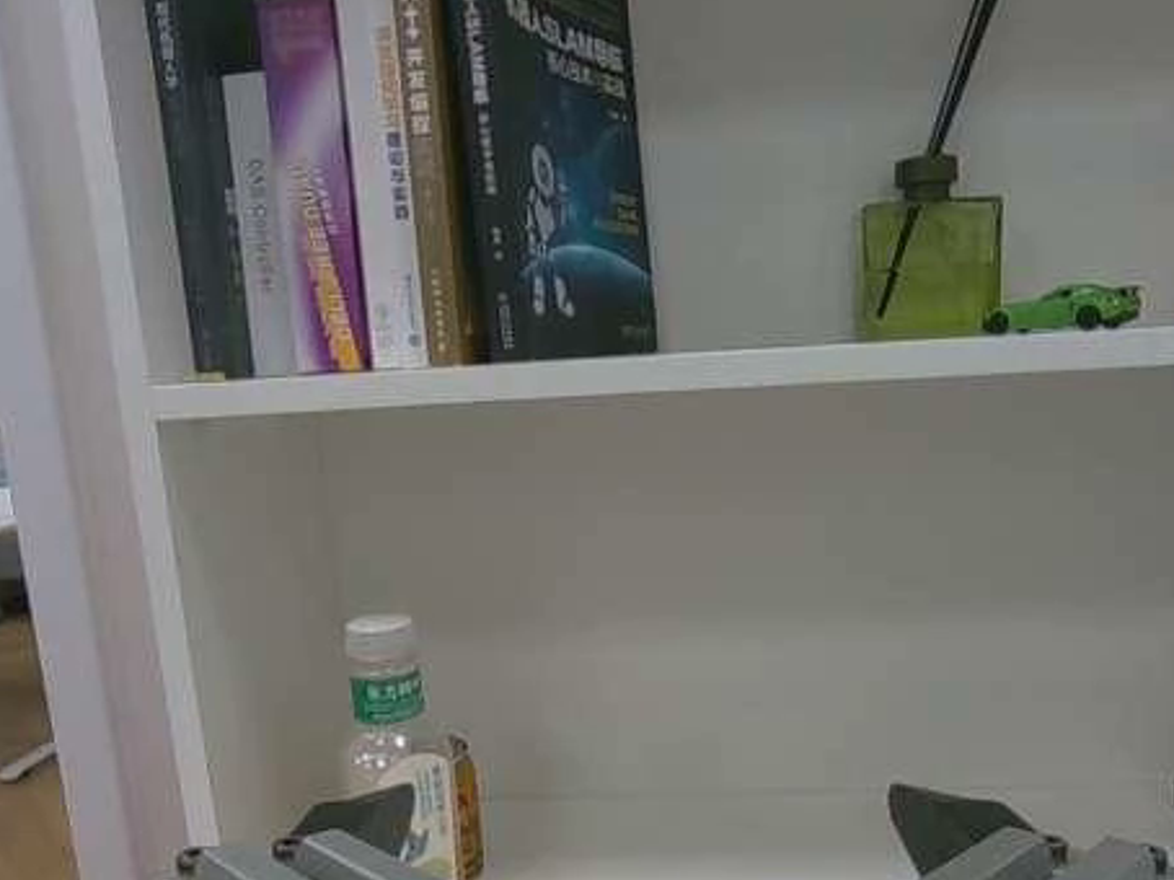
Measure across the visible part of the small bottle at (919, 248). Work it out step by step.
True size ≈ 8.4 cm
Opposite edges: (862, 248), (999, 248)
Size in the image = 999 - 862 = 137 px
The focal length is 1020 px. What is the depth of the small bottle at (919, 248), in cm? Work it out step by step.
Distance from the camera = focal length * true size / size in the image = 1020 * 8.4 / 137 = 62.5 cm
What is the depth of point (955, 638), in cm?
72.8
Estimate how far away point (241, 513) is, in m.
0.60
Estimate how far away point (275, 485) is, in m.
0.65
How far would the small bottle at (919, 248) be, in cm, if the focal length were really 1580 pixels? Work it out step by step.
Distance from the camera = focal length * true size / size in the image = 1580 * 8.4 / 137 = 96.9 cm
